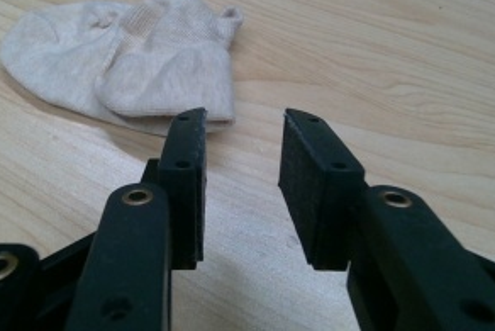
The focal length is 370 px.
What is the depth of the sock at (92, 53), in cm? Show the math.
Physical size ≈ 11.1 cm
Opposite edges: (2, 46), (229, 65)
Size in pixels = √((229 − 2)² + (65 − 46)²) = 228 px
Depth = focal length × physical size / size in pixels = 370 × 11.1 / 228 = 18.0 cm
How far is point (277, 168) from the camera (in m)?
0.158
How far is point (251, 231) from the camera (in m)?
0.139
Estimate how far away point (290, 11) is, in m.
0.229
